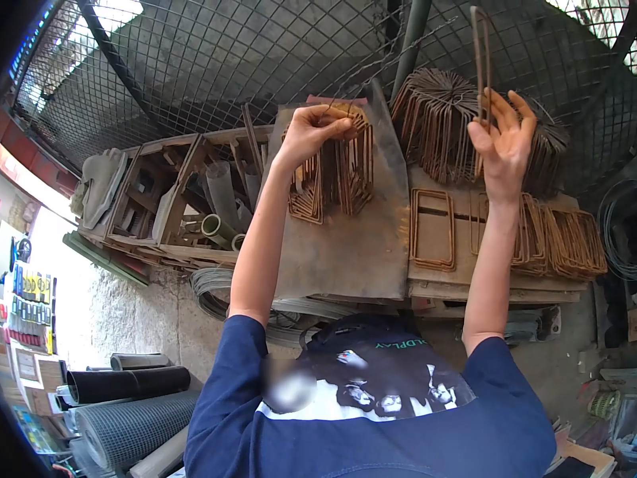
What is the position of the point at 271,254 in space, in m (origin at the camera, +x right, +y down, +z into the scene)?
(-0.071, 0.024, 0.369)

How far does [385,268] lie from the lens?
0.49 meters

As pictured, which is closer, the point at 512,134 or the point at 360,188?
the point at 512,134

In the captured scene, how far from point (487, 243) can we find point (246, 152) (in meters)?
1.11

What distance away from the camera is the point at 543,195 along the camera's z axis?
512mm

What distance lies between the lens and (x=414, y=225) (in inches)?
20.67

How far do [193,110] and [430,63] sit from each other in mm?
1152

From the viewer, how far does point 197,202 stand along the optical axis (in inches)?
43.81

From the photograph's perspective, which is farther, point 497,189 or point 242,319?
point 242,319

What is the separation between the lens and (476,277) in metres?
0.31

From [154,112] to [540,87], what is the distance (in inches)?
72.89

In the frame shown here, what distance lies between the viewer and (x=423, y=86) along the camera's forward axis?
0.46m

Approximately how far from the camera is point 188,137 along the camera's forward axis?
3.487 ft

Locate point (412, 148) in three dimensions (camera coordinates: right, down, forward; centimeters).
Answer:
(24.0, -23.8, 57.5)

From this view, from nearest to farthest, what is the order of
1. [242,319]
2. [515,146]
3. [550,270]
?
[515,146] < [242,319] < [550,270]

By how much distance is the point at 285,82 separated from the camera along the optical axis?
85.6 cm

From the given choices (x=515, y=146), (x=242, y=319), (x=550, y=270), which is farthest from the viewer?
(x=550, y=270)

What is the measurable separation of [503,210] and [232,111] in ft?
4.05

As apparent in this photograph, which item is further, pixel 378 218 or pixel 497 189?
pixel 378 218

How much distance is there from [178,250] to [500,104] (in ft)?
3.44

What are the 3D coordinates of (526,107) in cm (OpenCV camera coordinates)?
(23.9, -15.9, 17.7)

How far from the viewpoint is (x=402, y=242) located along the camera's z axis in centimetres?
50.9

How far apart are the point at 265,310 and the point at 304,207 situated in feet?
0.92
